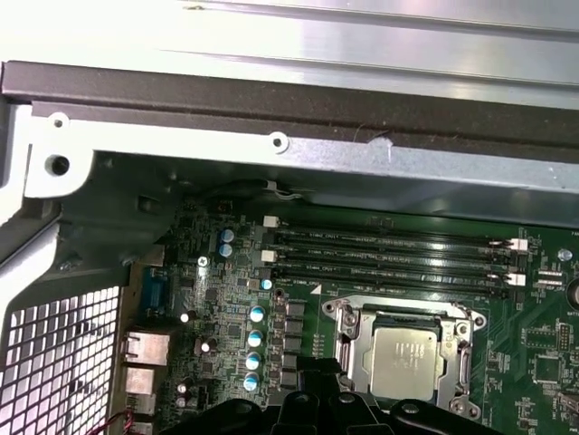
Q1. Say the depth of the spot at pixel x=317, y=381.
1. 24.3 centimetres
2. 12.8 centimetres
3. 6.8 centimetres
A1. 2

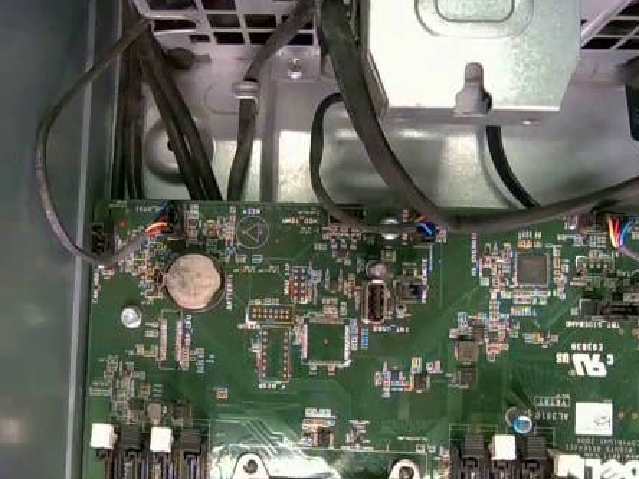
Q2. Say the depth of the spot at pixel x=101, y=376.
1. 11.2 centimetres
2. 20.5 centimetres
A2. 2

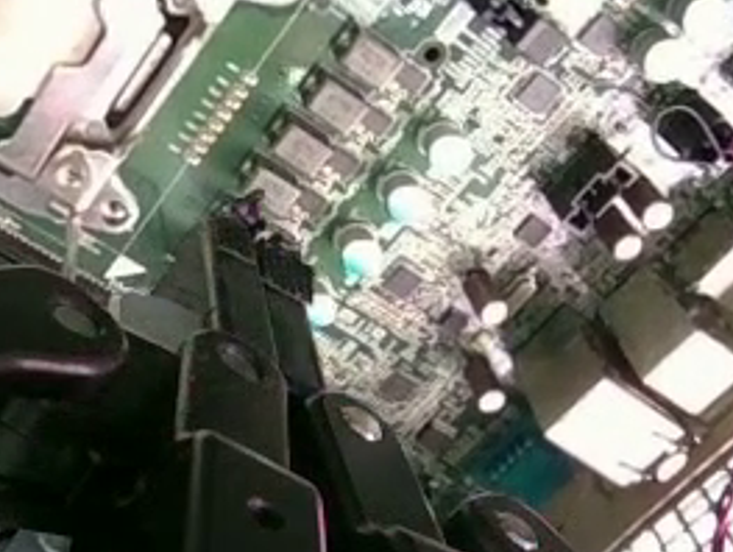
Q3. Say the depth of the spot at pixel x=29, y=85.
1. 7.0 centimetres
2. 19.8 centimetres
3. 4.2 centimetres
4. 11.8 centimetres
A3. 2

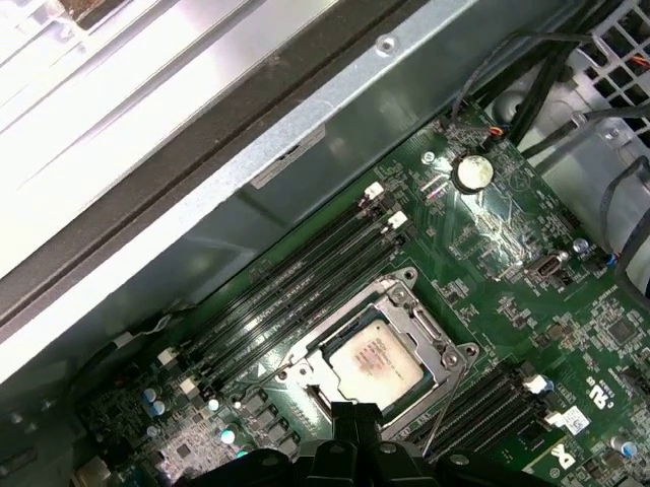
Q4. Say the depth of the spot at pixel x=517, y=289.
1. 2.7 centimetres
2. 5.5 centimetres
3. 11.3 centimetres
4. 23.1 centimetres
A4. 4

